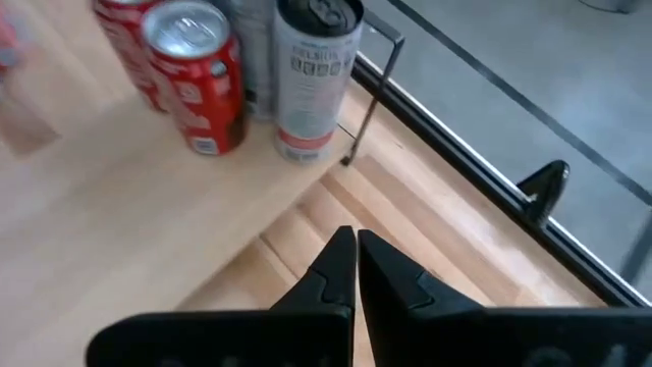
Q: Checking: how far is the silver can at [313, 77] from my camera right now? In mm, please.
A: 223 mm.
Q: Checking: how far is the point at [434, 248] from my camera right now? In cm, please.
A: 36.3 cm.
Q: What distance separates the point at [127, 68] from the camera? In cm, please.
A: 28.4 cm.
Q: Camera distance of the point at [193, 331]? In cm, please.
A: 3.4 cm.
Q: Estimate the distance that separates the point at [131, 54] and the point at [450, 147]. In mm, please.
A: 348 mm.
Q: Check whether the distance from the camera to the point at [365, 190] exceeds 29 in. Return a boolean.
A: False
